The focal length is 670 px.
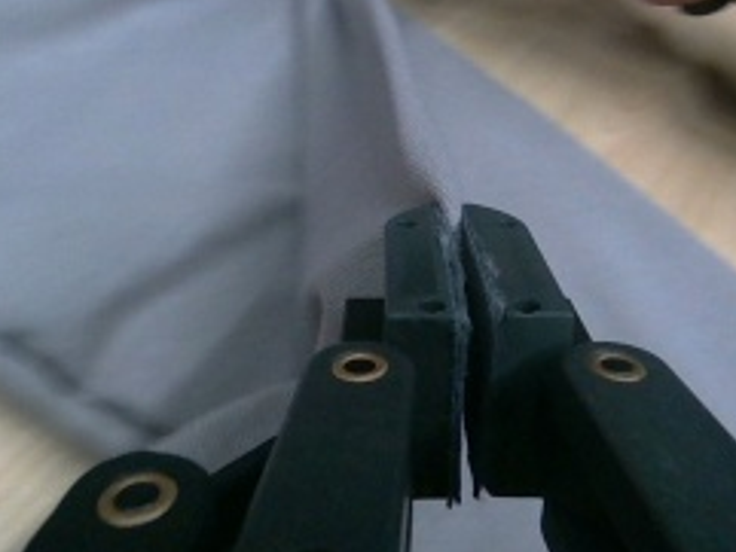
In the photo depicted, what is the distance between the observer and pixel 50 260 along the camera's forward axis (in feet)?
0.51

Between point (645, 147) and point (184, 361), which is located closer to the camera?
point (184, 361)

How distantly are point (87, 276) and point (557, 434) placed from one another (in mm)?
121

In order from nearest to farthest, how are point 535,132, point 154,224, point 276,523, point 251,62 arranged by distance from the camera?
point 276,523
point 154,224
point 251,62
point 535,132

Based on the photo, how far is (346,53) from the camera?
20.2cm

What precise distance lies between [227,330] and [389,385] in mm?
96

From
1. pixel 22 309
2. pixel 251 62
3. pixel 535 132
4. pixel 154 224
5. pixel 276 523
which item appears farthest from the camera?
pixel 535 132

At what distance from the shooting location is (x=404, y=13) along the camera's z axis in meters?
0.24

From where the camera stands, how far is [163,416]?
0.14m

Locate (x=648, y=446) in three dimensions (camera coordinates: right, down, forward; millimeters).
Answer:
(25, 15, 59)

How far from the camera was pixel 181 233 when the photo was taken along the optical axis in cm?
17.0

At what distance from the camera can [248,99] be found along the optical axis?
0.20 metres

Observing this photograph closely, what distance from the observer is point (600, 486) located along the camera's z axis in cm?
6.1

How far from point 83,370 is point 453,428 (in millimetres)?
91

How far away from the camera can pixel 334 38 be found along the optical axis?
0.21 meters

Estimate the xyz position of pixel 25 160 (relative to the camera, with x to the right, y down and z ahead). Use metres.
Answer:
(-0.088, -0.030, 0.171)

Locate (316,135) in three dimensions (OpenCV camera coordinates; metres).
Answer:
(-0.015, -0.040, 0.188)

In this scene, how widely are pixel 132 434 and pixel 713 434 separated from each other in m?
0.11

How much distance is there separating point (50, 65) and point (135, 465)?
0.16 meters

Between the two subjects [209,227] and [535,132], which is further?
[535,132]

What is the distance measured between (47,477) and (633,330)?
0.16 metres

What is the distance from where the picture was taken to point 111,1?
0.662ft

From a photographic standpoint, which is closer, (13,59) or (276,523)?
(276,523)
